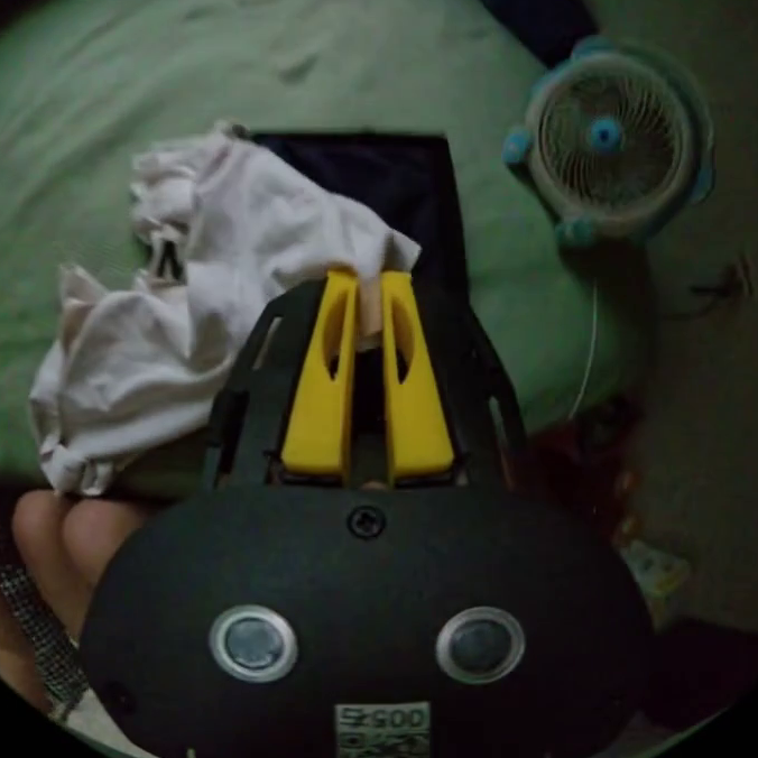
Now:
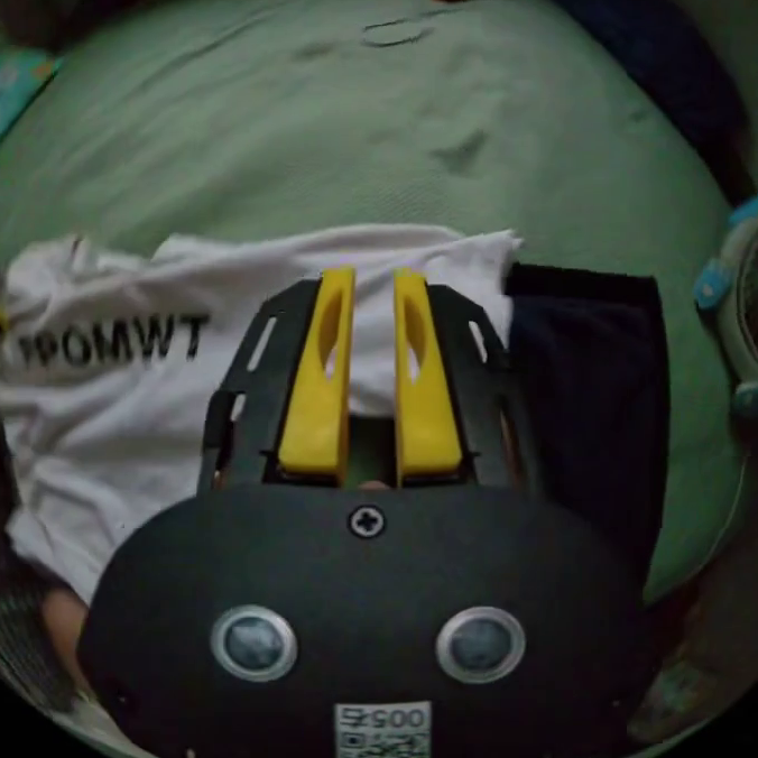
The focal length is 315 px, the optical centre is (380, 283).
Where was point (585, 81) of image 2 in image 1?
[430, 11]
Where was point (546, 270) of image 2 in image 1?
[339, 132]
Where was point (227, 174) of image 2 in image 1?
[131, 108]
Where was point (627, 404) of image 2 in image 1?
[404, 212]
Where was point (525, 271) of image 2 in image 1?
[322, 133]
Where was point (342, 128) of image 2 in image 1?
[212, 66]
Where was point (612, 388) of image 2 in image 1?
[387, 199]
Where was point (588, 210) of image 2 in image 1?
[398, 100]
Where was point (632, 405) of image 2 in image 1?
[411, 213]
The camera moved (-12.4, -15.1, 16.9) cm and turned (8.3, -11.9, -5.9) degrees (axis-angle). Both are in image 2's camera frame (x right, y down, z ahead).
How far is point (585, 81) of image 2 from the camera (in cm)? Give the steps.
In image 1: (430, 11)
Lens distortion: too large to triangulate
Depth by eye ≈ 55.0 cm
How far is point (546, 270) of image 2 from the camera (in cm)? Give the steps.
In image 1: (339, 132)
Lens distortion: too large to triangulate
Depth by eye ≈ 31.1 cm
